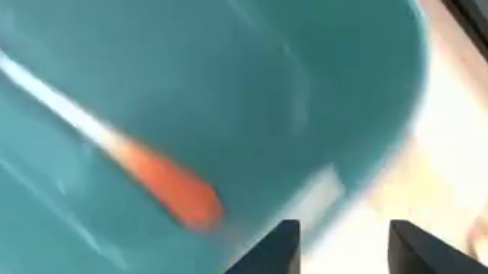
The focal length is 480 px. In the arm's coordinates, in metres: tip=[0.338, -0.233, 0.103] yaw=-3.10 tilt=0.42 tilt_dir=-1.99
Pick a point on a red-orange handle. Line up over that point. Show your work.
Red-orange handle: at (168, 181)
Spot straight below the gripper: (306, 221)
Gap right in the image ≈ -0.050 m
Gap up in the image ≈ 0.013 m
Image right, in the arm's axes = (cos(yaw), sin(yaw)) = (cos(-3.10), sin(-3.10)) = (-0.999, -0.042)
Image up, in the arm's axes = (-sin(yaw), cos(yaw)) = (0.042, -0.999)
Move = gap right × image right + gap up × image up = -0.050 × (-0.999, -0.042) + 0.013 × (0.042, -0.999) = (0.050, -0.011) m
Target = tip + move = (0.338, -0.233) + (0.050, -0.011) = (0.388, -0.244) m
Distance to move = √(0.050² + (-0.011)²) = 0.051 m
Already lined up (within 0.02 m)? 0.051 ≥ 0.02, so no
